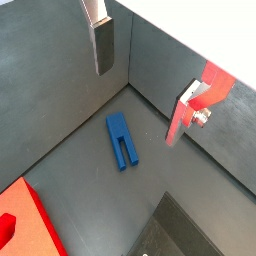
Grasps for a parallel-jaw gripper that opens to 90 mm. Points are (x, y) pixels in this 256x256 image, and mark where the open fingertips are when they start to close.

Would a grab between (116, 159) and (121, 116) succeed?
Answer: No

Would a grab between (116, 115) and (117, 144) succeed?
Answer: No

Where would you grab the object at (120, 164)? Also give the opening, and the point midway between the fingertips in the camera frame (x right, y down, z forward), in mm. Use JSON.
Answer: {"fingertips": [[107, 146], [134, 135]], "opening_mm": 61, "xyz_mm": [-9, 19, 333]}

